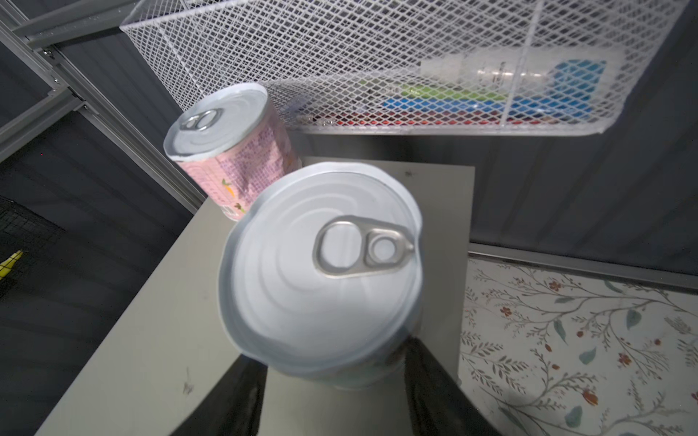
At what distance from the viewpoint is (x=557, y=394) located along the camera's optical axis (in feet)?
1.129

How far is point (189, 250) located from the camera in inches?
7.40

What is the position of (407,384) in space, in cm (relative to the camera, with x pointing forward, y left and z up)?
(9.4, -2.7, -6.2)

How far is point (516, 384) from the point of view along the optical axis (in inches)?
14.18

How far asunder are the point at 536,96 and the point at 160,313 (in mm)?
285

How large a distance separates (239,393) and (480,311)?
46.4 cm

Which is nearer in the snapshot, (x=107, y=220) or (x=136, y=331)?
(x=136, y=331)

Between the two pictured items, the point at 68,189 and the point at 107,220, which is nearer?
the point at 68,189

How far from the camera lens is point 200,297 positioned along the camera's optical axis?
162 millimetres

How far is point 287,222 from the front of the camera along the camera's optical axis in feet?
0.333

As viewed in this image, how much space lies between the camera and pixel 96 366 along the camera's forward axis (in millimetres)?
153

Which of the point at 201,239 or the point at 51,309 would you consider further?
the point at 51,309

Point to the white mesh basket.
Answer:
(377, 56)

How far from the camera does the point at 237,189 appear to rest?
0.162 meters

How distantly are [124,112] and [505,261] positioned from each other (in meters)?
0.865

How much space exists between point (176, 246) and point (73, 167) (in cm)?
56.6

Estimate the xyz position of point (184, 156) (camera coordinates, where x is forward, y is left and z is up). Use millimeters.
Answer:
(145, 89, 31)

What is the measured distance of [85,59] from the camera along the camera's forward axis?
46.1 centimetres
